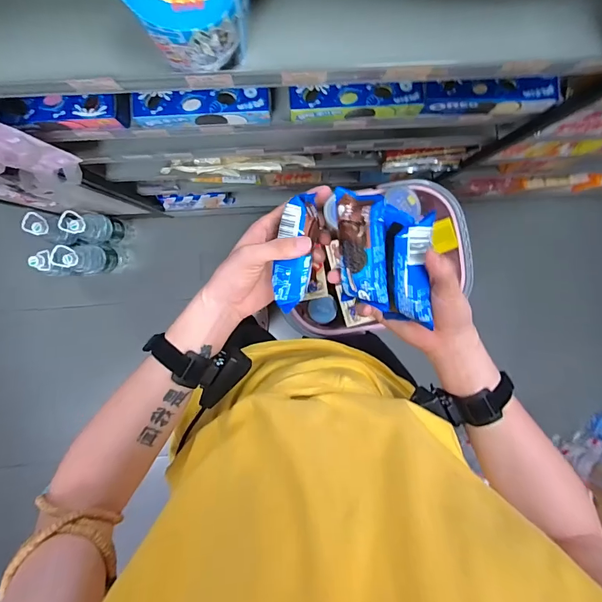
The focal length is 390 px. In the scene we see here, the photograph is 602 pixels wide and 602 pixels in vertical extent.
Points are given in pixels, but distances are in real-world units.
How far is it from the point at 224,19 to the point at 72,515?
48.3 centimetres

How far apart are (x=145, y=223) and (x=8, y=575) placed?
136.9cm

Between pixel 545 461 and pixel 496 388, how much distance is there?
8.7 cm

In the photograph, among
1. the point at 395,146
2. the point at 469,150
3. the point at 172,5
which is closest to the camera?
the point at 172,5

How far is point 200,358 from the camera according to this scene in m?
0.420

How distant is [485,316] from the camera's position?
2345mm

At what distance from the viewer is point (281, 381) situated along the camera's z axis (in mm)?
479

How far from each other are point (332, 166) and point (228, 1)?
0.634 meters

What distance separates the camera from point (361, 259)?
37.3 cm

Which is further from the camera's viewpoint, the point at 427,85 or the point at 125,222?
the point at 125,222

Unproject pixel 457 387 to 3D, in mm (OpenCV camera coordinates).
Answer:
(172, 90, 445)

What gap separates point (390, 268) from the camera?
0.392 m

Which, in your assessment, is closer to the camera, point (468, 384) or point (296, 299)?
point (296, 299)

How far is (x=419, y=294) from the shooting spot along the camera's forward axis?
39.3 centimetres

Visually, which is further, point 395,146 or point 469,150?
point 469,150

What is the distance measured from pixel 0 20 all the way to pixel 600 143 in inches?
46.93

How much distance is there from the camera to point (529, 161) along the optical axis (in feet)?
3.291

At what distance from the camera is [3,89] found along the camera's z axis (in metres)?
0.458

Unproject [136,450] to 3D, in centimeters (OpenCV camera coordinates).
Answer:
(-16.5, 14.6, 41.1)

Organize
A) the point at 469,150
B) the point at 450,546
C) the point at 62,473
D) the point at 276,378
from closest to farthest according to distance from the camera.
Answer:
the point at 450,546
the point at 62,473
the point at 276,378
the point at 469,150

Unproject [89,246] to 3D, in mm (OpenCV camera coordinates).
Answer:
(-721, -195, 1300)

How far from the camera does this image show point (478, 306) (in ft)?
7.784

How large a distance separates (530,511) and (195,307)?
1.330ft
